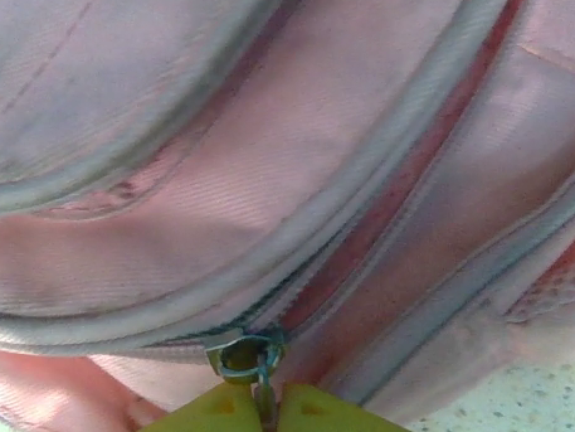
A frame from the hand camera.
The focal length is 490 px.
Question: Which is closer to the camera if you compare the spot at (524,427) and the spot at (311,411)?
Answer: The spot at (311,411)

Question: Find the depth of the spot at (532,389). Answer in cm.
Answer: 16.1 centimetres

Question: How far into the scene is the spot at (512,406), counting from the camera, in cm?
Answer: 16.1 centimetres

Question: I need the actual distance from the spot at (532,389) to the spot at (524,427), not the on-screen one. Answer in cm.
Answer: 1.2 centimetres

